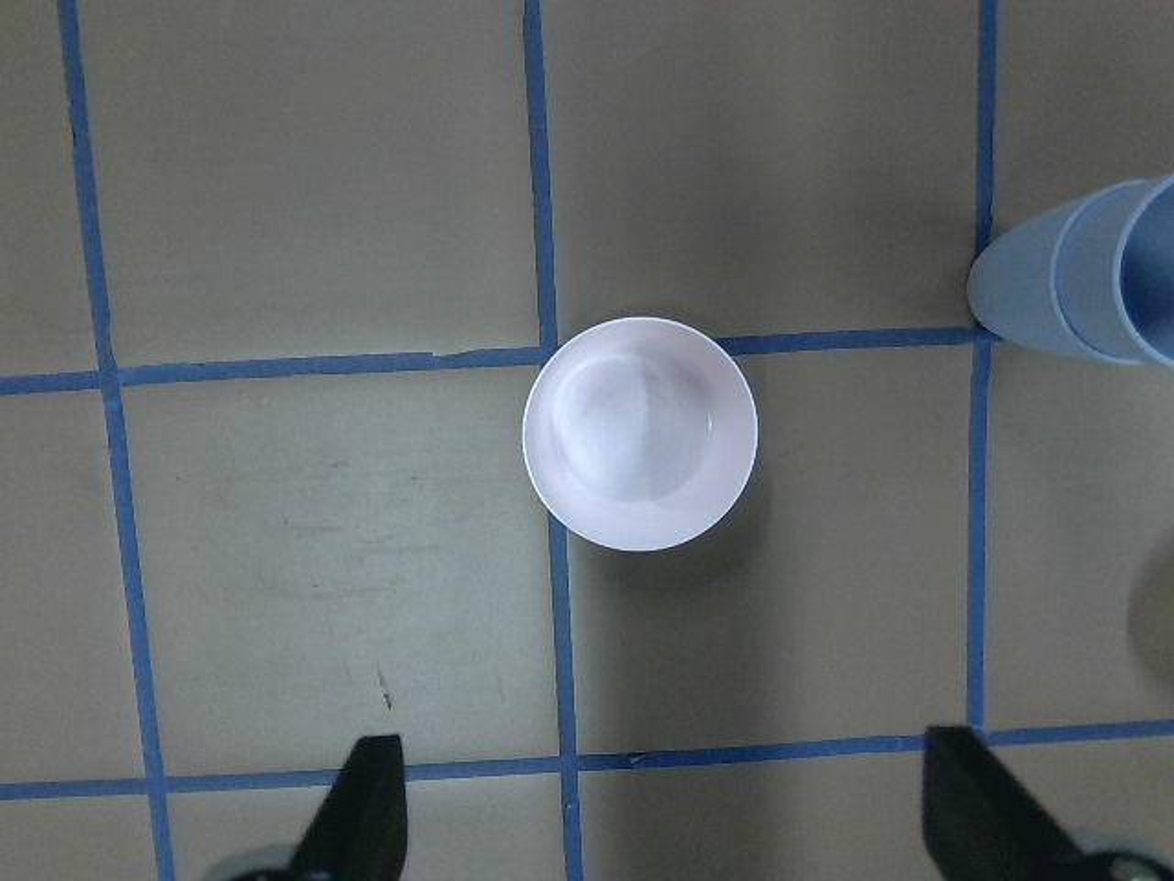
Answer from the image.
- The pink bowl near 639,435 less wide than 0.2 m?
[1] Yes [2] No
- [1] Yes
